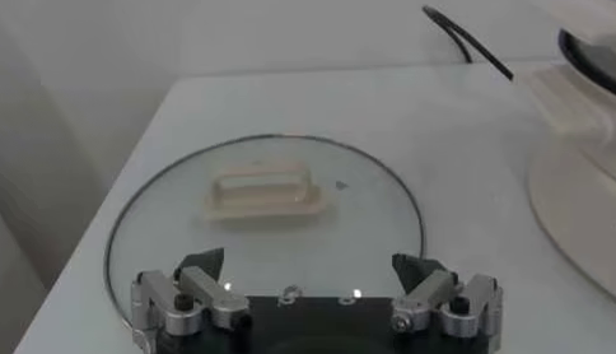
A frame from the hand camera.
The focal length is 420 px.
From the lens, pixel column 88, row 101 is about 66.1 cm away.
Pixel column 122, row 297 is at a depth of 33.1 cm.
The additional distance from the camera to pixel column 278, row 103, beyond pixel column 355, row 182, is 14.0 cm.
The camera sees pixel column 84, row 21 at a depth of 58.3 cm.
The estimated depth of pixel column 69, row 64 from the camera is 62.1 cm.
Pixel column 0, row 14 sits 57.2 cm from the camera.
